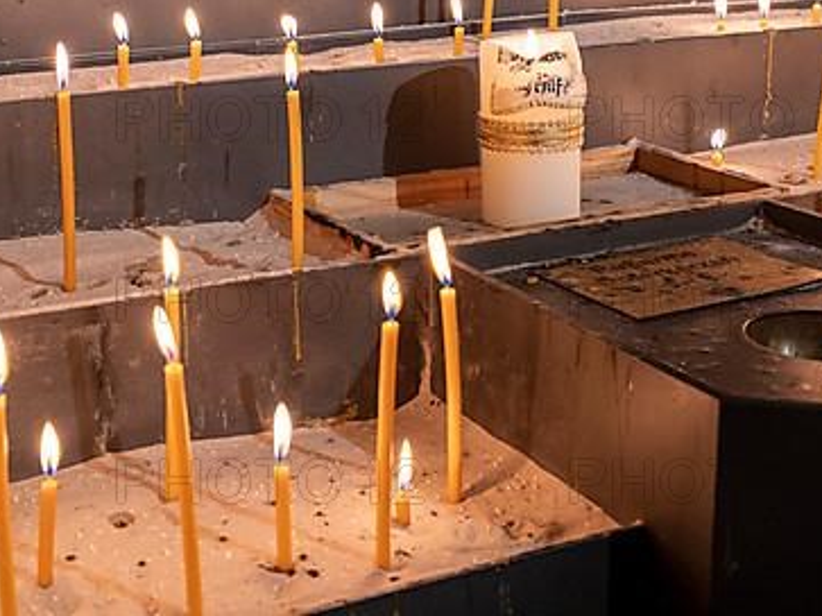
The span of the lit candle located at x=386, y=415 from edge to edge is 0.01m.
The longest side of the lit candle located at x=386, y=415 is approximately 0.17m.
